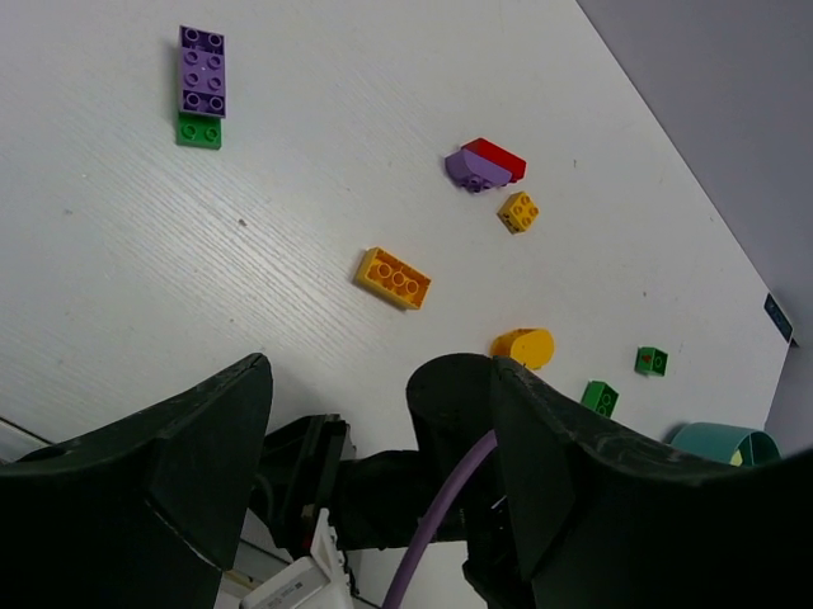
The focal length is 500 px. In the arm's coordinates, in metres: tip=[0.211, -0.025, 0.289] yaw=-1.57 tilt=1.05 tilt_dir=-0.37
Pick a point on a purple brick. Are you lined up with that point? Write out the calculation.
Purple brick: at (470, 170)
Spot straight below the gripper: (199, 346)
Offset right in the picture: about 0.238 m
Offset up in the picture: about 0.170 m
Picture right, in the arm's axes = (cos(yaw), sin(yaw)) = (cos(-1.57), sin(-1.57)) = (0.001, -1.000)
Picture up, in the arm's axes = (-sin(yaw), cos(yaw)) = (1.000, 0.001)
Move = offset right * picture right + offset up * picture up = 0.238 * (0.001, -1.000) + 0.170 * (1.000, 0.001) = (0.170, -0.238) m
Target = tip + move = (0.211, -0.025) + (0.170, -0.238) = (0.381, -0.263) m
Length of the move = sqrt(0.170^2 + (-0.238)^2) = 0.292 m
Lined up (within 0.02 m)? 0.292 >= 0.02, so no
